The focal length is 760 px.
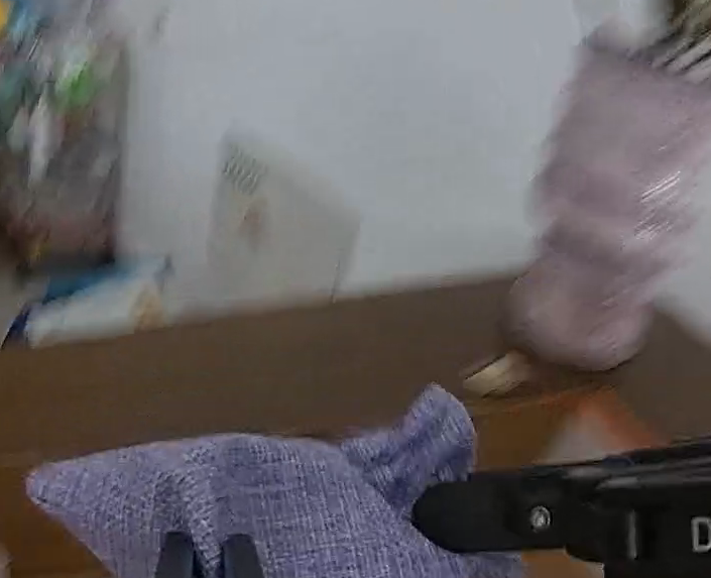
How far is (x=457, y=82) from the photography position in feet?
3.233

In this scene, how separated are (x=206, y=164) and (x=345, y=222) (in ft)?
1.624

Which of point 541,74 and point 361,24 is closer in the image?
point 541,74

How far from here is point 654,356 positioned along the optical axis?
631 mm

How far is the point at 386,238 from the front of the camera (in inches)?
45.10

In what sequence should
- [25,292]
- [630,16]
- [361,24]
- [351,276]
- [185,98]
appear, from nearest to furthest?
[630,16] < [361,24] < [351,276] < [185,98] < [25,292]

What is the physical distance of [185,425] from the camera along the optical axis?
413 millimetres

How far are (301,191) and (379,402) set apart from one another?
871 mm

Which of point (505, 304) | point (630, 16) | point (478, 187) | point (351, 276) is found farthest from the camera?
point (351, 276)

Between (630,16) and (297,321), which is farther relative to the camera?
(630,16)

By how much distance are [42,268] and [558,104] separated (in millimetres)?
1542

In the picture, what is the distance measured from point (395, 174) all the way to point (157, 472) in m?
0.991

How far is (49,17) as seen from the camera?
1.939 m

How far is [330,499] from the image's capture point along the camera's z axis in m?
0.155

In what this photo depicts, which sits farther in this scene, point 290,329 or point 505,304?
point 505,304

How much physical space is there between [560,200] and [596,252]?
47 millimetres

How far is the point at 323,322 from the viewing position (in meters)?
0.548

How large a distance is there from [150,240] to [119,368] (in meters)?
1.465

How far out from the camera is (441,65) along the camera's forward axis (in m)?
1.006

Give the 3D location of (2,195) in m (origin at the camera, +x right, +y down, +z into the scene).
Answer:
(-0.993, -0.286, 1.976)

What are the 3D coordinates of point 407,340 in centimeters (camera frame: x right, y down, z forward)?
(3.9, 3.7, 55.1)

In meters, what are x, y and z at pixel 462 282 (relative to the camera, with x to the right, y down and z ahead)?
(0.094, -0.006, 0.661)

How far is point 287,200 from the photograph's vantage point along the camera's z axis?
1.336 metres
